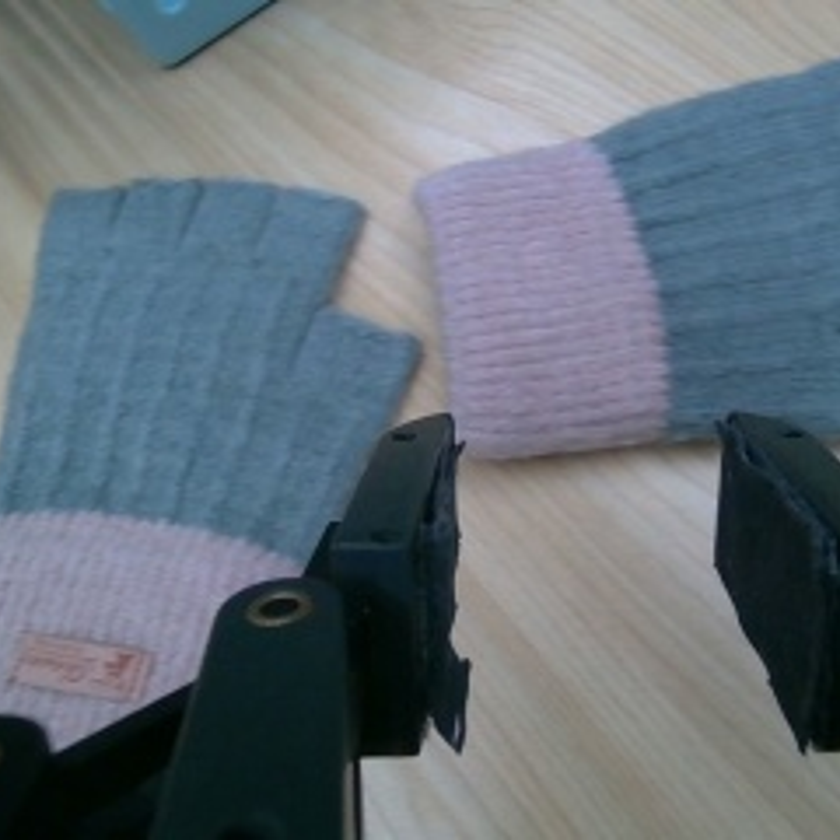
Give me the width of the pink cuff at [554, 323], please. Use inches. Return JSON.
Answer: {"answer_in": 2.0}
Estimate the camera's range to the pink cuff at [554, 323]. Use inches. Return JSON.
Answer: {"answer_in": 7.2}
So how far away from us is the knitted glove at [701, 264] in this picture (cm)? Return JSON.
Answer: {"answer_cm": 19.1}
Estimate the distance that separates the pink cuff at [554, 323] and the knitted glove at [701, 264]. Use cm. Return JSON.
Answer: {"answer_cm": 4.1}
